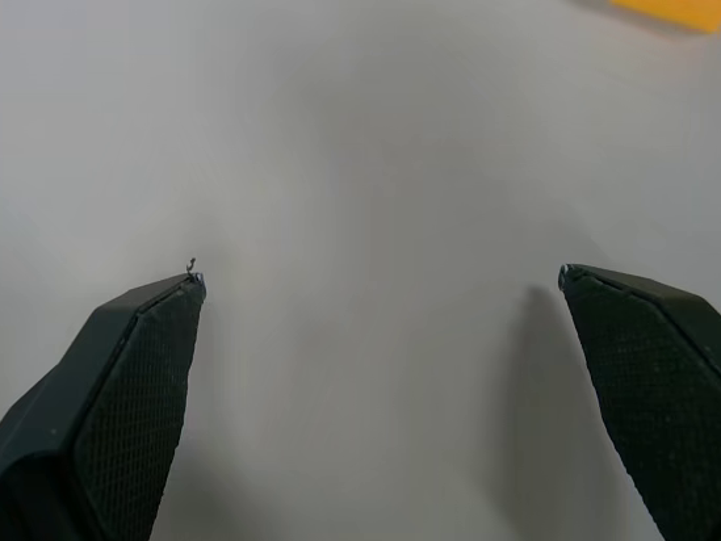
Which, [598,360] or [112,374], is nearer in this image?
[112,374]

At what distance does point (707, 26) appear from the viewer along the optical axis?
0.13m

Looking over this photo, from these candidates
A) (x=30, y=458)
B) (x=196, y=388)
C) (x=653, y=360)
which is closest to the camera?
(x=30, y=458)

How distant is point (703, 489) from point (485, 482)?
3.7cm

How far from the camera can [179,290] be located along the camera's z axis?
8.7cm

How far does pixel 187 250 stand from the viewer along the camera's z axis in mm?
108

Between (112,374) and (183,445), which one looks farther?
(183,445)

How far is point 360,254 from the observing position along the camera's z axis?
0.11 meters

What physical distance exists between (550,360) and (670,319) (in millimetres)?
32

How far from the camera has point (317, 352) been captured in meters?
0.10

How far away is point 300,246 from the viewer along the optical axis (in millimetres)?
110

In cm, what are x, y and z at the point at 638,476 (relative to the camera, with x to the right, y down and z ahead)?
(4.0, 2.9, 7.5)

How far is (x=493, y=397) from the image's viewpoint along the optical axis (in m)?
0.10

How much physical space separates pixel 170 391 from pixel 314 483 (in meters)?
0.03

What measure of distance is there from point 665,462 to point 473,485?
0.109 ft

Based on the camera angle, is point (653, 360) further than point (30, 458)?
Yes

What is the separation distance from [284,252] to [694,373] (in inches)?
2.91

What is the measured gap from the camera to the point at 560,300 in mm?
107

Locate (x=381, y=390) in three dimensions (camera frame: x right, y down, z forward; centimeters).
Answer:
(0.4, 2.3, 10.0)

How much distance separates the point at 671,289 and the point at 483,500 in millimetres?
48

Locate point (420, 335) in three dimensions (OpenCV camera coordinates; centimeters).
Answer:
(1.2, 1.3, 10.4)

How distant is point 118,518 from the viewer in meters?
0.06

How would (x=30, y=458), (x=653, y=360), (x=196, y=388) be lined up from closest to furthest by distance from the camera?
(x=30, y=458), (x=653, y=360), (x=196, y=388)
